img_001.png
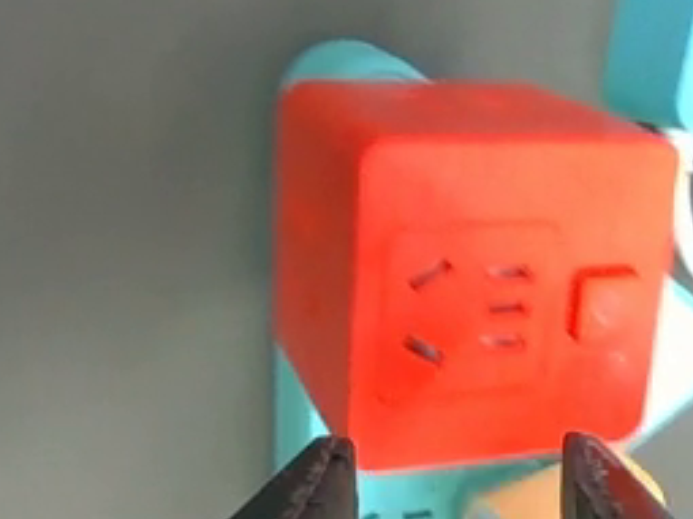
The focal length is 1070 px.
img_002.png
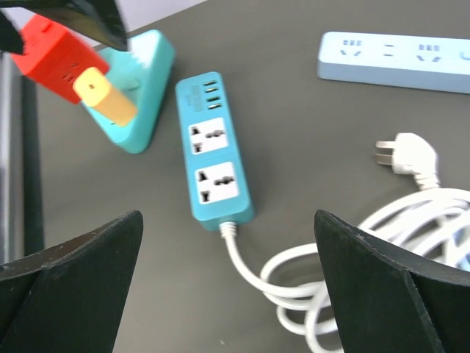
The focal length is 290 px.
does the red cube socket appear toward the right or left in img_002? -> Left
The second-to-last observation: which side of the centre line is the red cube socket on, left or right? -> Right
